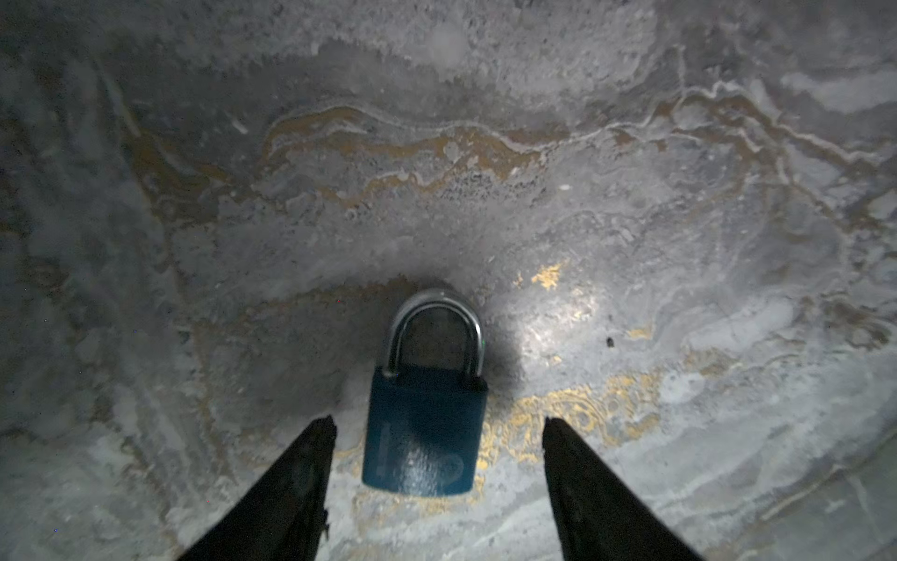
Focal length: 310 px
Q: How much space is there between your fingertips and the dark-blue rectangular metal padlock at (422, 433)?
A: About 6 mm.
